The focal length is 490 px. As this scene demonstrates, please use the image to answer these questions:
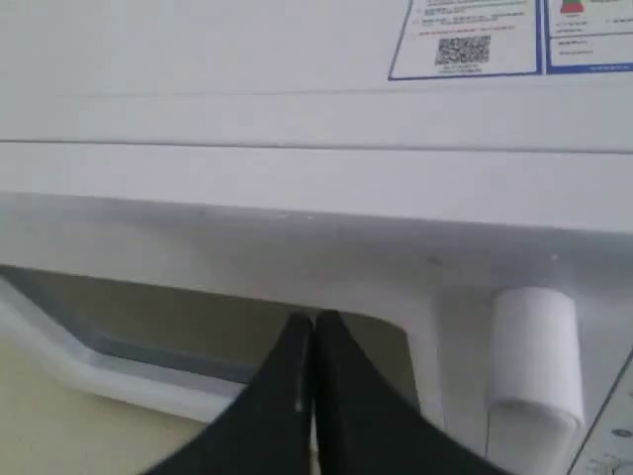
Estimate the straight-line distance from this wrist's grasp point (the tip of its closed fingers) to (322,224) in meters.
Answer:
0.032

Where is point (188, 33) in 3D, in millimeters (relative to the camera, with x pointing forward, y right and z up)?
(227, -58, 85)

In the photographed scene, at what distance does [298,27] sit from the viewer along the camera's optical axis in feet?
0.670

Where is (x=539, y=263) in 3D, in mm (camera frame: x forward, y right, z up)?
(118, 54, -11)

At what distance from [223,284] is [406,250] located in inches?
2.84

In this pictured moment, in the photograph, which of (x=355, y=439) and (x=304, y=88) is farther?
(x=304, y=88)

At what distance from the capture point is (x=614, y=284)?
0.380 feet

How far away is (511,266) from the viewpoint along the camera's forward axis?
0.398 ft

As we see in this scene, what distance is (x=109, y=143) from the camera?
0.178 metres

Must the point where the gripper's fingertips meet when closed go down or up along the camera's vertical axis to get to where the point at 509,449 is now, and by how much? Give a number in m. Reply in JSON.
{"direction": "down", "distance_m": 0.026}

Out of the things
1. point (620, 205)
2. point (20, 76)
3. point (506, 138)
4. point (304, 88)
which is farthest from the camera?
point (20, 76)

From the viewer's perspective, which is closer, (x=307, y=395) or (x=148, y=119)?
(x=307, y=395)

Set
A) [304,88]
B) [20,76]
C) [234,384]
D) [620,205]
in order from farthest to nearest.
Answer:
1. [234,384]
2. [20,76]
3. [304,88]
4. [620,205]

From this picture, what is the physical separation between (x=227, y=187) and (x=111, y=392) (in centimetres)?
27.1

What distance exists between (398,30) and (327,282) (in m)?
0.099

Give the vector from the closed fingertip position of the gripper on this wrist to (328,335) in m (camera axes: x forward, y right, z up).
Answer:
(-0.019, 0.003, 0.007)

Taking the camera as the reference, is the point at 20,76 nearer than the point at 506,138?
No

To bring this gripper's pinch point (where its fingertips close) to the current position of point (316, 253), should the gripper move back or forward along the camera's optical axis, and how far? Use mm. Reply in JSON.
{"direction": "forward", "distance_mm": 22}

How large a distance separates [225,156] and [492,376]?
9.9 centimetres

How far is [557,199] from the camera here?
11.5cm

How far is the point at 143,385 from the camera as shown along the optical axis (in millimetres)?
331

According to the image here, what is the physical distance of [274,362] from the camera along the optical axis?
0.090m

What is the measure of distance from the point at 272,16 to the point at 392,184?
12.5 cm

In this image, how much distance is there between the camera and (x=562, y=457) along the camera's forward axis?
116 mm

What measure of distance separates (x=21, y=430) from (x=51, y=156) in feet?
1.081

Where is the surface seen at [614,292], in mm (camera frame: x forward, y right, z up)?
(118, 72, -18)

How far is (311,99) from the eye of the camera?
6.52 inches
